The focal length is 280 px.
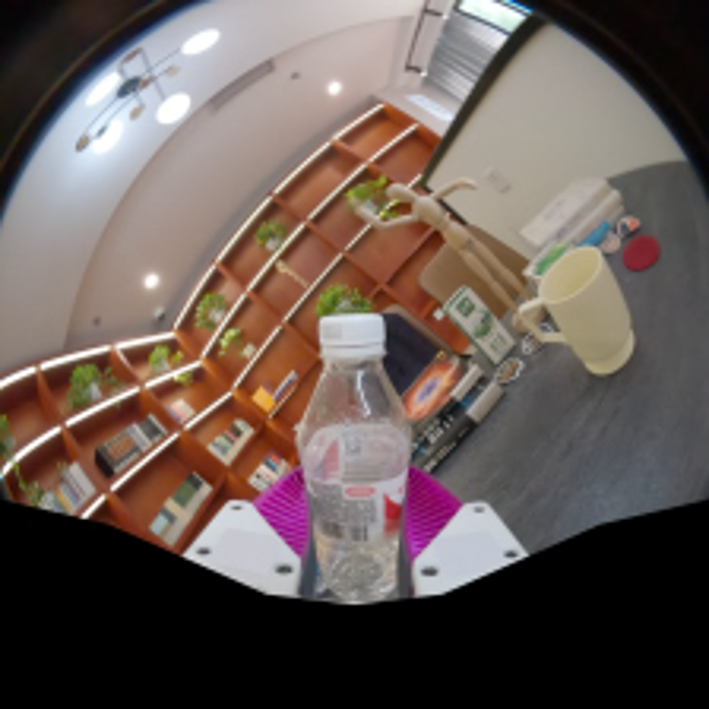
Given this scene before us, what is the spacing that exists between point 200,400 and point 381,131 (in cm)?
321.4

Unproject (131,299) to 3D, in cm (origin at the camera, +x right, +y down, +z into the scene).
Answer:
(-188.2, -45.7, 170.2)

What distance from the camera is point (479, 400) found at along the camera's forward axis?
360 millimetres

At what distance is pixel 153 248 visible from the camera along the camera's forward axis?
156.9cm

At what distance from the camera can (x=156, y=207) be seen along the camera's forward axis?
1.30m

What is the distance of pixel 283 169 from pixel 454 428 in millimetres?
2656

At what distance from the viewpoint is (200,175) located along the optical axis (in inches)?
55.94

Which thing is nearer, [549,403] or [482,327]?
[549,403]

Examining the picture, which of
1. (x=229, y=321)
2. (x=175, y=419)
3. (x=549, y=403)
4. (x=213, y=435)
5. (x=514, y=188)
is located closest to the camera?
(x=549, y=403)

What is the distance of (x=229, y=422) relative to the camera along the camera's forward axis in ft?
7.75

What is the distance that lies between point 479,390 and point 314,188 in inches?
100.32

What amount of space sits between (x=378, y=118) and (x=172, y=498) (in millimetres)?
3699

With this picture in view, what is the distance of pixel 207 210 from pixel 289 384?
5.699ft

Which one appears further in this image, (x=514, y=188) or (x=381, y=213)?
(x=381, y=213)

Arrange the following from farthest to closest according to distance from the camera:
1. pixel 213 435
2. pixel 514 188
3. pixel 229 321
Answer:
pixel 229 321
pixel 213 435
pixel 514 188

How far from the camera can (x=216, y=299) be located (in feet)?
7.34

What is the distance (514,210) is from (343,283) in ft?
5.59

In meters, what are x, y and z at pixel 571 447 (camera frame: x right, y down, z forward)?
(0.213, 0.093, 0.197)

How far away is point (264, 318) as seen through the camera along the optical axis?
8.003ft

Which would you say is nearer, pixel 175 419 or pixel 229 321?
pixel 175 419

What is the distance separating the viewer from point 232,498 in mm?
1643

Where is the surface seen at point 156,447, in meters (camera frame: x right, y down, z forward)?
(-1.195, 0.566, 1.264)

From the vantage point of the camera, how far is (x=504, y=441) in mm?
295
